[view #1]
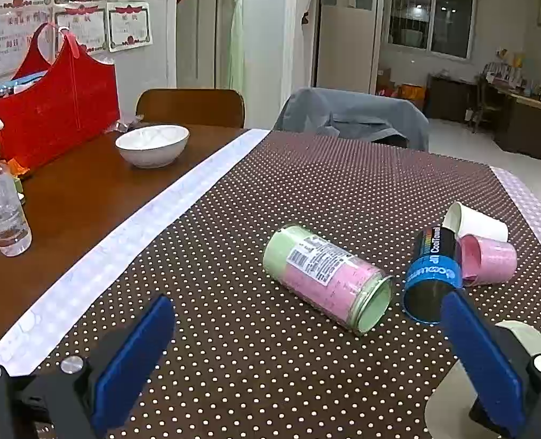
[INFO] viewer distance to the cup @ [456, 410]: 0.18 m
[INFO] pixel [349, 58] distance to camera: 3.39 m
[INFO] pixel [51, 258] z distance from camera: 0.39 m
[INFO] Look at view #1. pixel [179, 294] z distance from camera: 0.36 m
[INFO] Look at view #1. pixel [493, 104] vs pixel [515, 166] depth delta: 0.70 m
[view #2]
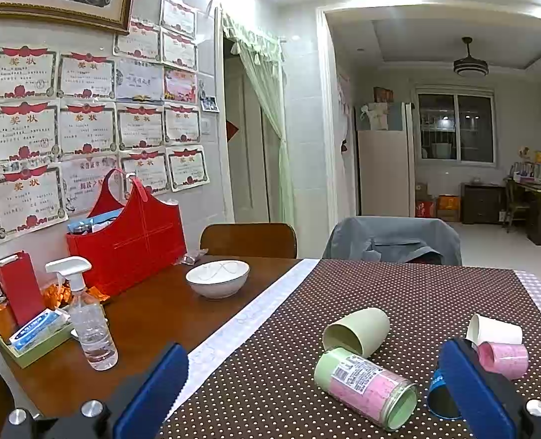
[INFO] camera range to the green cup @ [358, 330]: 0.41 m
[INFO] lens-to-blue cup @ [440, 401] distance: 0.28 m
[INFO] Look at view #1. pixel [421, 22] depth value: 3.83 m
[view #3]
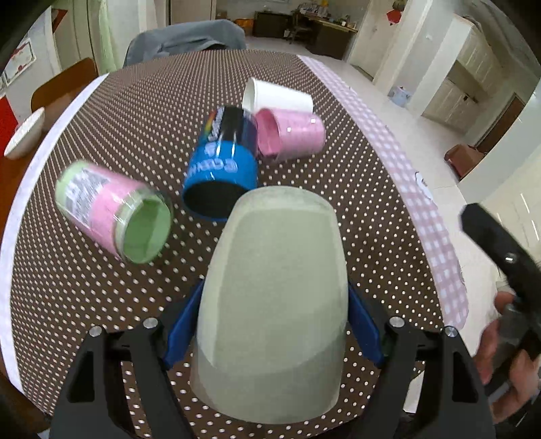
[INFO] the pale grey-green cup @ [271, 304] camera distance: 0.08 m
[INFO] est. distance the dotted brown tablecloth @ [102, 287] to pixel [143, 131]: 0.21 m
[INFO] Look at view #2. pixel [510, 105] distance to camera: 3.58 m
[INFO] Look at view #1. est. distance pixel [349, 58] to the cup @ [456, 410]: 3.87 m
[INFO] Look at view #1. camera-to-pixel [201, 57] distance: 2.20 m
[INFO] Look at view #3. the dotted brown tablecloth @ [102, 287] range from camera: 0.14 m
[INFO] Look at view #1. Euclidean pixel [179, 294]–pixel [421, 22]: 5.10 m
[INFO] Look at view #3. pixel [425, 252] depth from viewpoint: 0.21 m
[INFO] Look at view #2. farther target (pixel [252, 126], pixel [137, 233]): Pixel [252, 126]
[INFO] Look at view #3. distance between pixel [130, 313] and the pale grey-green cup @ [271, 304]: 0.14 m
